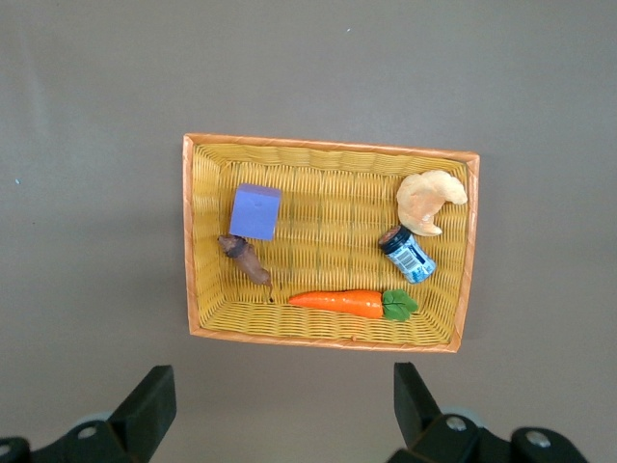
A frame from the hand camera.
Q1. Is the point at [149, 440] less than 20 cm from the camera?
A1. yes

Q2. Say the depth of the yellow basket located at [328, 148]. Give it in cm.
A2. 49 cm

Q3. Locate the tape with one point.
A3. not in the image

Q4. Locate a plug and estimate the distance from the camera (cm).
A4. no plug in view

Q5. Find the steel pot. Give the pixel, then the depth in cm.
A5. not found

